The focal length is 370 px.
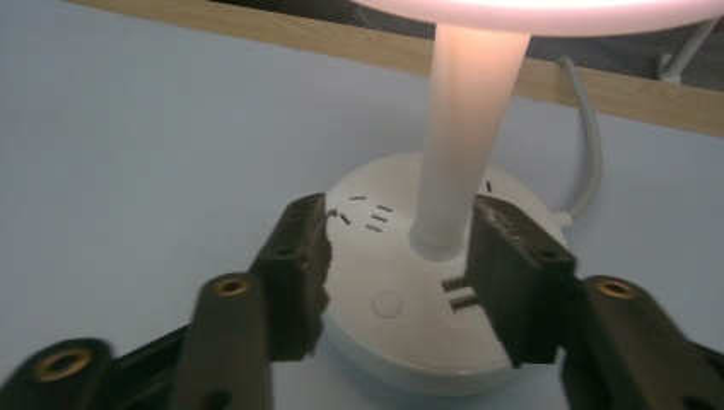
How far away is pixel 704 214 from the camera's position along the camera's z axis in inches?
8.21

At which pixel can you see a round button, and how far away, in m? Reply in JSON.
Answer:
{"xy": [386, 303], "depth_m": 0.147}

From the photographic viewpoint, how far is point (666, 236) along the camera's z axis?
0.200 m

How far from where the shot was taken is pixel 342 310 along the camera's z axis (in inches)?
5.75

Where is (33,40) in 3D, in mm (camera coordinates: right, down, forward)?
(-302, -153, 341)

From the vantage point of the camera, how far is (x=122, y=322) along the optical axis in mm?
174

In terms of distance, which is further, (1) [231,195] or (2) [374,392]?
(1) [231,195]

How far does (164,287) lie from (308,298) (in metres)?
0.141

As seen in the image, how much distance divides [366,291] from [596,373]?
0.318 ft

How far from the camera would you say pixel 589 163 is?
0.224 meters

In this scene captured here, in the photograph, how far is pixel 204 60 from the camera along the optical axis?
0.316m

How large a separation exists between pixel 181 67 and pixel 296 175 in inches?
6.55

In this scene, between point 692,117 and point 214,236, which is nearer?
point 214,236

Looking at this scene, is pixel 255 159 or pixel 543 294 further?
pixel 255 159

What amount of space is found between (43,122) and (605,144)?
394 millimetres

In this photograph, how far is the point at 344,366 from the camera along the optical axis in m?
0.160

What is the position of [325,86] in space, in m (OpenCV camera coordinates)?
(-0.027, -0.094, 0.289)

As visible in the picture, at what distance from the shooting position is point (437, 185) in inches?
5.04

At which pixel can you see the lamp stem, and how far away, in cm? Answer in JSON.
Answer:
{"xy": [456, 128], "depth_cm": 10.5}
